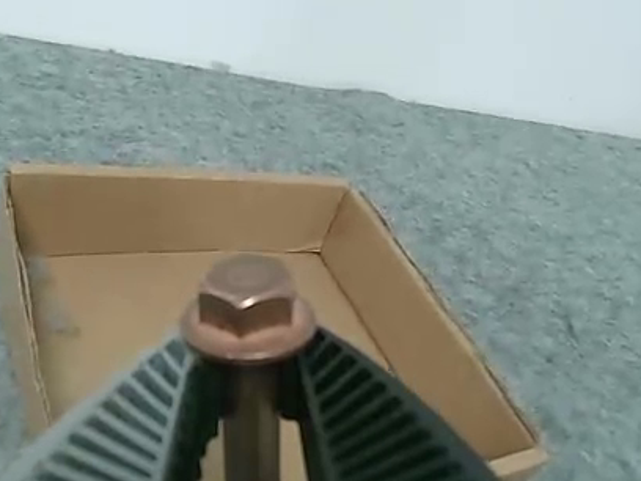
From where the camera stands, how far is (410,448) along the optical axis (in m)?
0.091

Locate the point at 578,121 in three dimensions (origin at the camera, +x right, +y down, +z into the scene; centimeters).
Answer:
(23.6, -10.8, 65.4)

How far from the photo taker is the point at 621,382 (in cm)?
36.8

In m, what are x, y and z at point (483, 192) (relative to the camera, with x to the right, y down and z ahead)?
(0.110, -0.032, 0.482)

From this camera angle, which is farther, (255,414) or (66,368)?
(66,368)

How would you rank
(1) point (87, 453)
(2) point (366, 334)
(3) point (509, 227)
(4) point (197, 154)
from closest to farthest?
(1) point (87, 453) < (2) point (366, 334) < (4) point (197, 154) < (3) point (509, 227)

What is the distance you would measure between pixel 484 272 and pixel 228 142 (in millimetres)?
163

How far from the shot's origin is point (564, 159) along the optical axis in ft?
1.931

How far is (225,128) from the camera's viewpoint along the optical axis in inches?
16.35

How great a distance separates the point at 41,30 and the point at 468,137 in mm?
309

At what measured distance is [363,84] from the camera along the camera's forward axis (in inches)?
20.74

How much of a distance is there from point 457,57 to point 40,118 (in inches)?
12.69

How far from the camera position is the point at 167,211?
28.6cm

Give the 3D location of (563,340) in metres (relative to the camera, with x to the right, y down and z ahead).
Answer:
(0.129, 0.053, 0.377)

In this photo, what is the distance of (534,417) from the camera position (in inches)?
12.58

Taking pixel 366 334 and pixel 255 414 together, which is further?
pixel 366 334

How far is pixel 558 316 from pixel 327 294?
146 mm

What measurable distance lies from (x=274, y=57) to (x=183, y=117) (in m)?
0.103

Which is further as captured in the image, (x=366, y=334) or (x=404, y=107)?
(x=404, y=107)

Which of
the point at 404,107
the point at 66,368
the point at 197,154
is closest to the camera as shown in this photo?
the point at 66,368

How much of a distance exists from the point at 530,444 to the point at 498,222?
226 mm

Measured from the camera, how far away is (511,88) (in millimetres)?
591

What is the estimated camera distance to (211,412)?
10.9 centimetres
